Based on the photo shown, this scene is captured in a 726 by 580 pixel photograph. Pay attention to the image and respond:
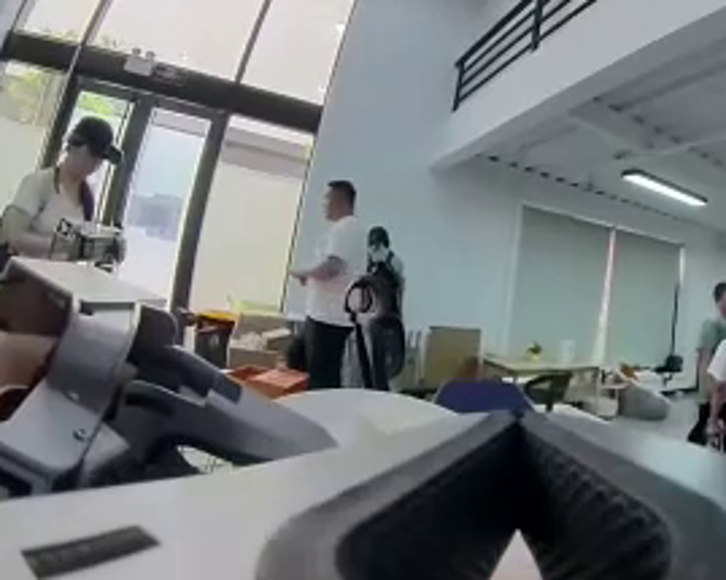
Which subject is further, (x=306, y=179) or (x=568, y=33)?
(x=306, y=179)

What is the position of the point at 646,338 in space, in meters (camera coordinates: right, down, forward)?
(3.821, 0.845, 4.764)

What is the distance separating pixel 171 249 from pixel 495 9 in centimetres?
402.9

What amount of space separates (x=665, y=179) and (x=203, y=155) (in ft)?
14.471

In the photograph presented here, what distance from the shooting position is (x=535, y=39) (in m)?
2.470

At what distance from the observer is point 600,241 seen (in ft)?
15.018

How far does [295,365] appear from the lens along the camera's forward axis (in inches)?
128.67

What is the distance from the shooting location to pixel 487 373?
4132 millimetres

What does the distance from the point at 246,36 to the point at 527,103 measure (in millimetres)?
3110

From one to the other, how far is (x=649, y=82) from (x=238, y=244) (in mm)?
3762

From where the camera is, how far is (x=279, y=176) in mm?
4102

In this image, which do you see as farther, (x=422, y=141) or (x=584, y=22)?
(x=422, y=141)

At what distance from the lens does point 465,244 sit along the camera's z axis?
4202mm

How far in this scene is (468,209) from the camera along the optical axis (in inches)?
163.90

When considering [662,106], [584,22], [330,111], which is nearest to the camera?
[584,22]

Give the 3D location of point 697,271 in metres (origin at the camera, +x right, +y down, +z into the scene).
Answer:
(4.892, -0.093, 4.690)

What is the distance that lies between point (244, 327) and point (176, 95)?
2.259 meters

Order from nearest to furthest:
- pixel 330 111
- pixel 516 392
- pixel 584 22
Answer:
pixel 516 392 → pixel 584 22 → pixel 330 111

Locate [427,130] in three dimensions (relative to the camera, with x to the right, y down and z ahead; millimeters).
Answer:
(600, -1638, 4010)

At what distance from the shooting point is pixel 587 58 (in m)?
1.674

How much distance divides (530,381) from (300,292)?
7.648ft

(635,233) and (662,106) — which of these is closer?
(662,106)

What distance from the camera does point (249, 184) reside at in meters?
4.060
